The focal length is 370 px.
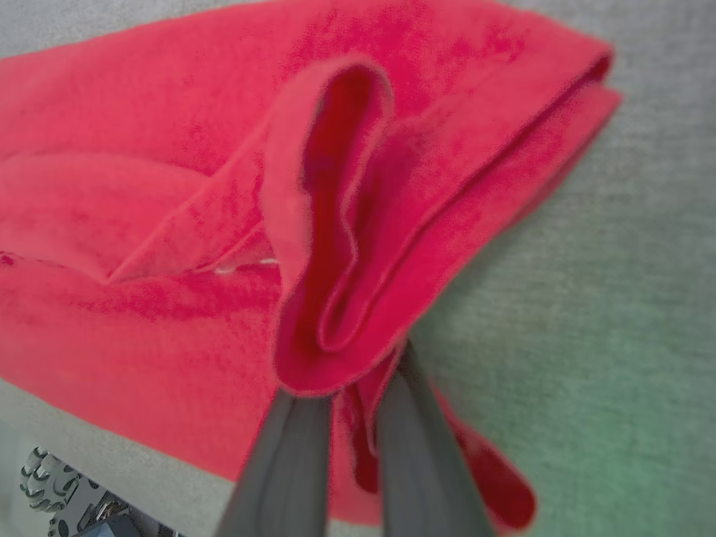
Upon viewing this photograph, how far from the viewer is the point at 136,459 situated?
0.456ft

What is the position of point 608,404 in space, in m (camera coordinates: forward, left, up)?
(0.078, -0.053, -0.029)

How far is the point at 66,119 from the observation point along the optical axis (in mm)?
139

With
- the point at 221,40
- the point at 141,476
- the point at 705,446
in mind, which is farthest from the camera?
the point at 141,476

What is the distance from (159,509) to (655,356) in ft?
0.560

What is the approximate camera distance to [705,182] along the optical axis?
0.223 ft

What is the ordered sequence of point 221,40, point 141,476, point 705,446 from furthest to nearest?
point 141,476, point 221,40, point 705,446

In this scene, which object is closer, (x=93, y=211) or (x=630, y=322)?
(x=630, y=322)

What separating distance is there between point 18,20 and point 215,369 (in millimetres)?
190

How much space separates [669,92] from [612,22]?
18mm

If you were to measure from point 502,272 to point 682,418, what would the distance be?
0.146ft

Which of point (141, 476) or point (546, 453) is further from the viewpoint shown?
point (141, 476)

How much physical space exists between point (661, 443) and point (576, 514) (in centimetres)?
2.5

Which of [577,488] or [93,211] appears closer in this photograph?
[577,488]

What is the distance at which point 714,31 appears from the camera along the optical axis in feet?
0.217

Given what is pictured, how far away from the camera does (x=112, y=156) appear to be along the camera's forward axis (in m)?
0.128

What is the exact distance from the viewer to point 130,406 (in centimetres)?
13.5

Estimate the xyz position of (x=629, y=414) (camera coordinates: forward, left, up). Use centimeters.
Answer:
(7.6, -5.6, -3.0)

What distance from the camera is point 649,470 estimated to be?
0.075 metres

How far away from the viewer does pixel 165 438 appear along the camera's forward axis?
0.129 m

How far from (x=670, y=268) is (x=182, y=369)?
0.450ft

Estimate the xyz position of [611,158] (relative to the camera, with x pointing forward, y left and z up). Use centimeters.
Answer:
(7.4, -5.1, 2.2)

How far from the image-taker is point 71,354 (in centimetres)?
14.5
